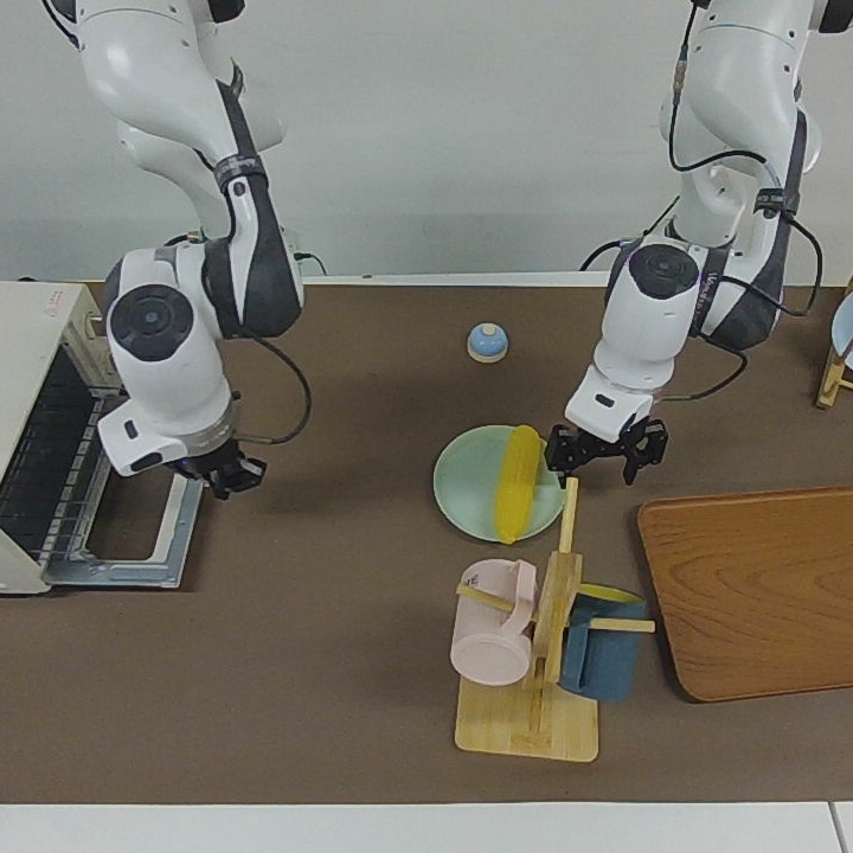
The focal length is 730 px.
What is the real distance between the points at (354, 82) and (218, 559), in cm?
112.7
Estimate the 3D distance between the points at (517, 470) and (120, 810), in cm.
59.4
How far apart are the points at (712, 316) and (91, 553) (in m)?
0.793
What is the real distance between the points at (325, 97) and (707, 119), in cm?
107.7
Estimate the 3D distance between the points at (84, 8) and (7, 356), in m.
0.408
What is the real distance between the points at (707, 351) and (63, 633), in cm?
99.1
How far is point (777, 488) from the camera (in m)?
1.014
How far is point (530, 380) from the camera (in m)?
1.134
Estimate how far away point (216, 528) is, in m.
0.970
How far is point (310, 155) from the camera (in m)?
1.727
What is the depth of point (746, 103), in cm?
74.9
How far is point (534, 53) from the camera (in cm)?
154.8
